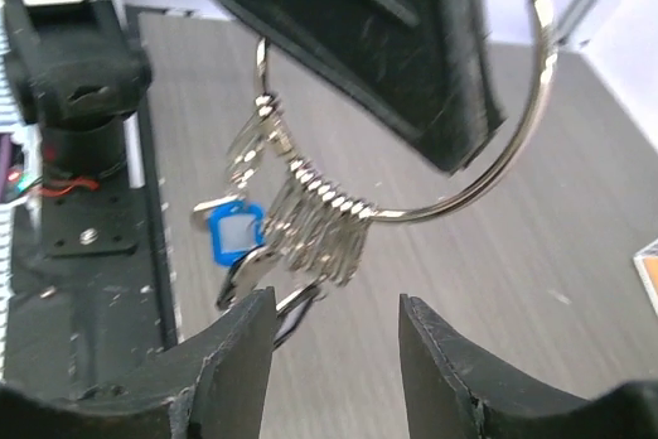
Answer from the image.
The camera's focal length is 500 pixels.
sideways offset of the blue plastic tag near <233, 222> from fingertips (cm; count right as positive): -4.0
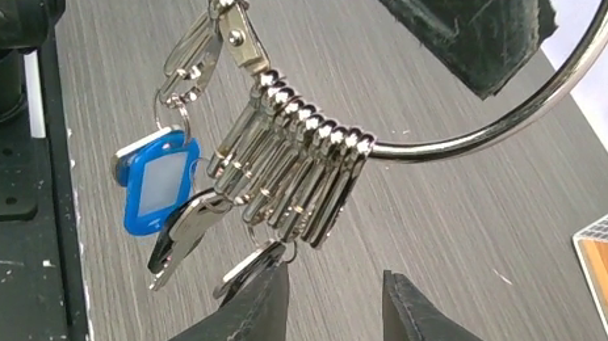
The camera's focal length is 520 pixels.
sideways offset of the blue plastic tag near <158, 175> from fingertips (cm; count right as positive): -4.9
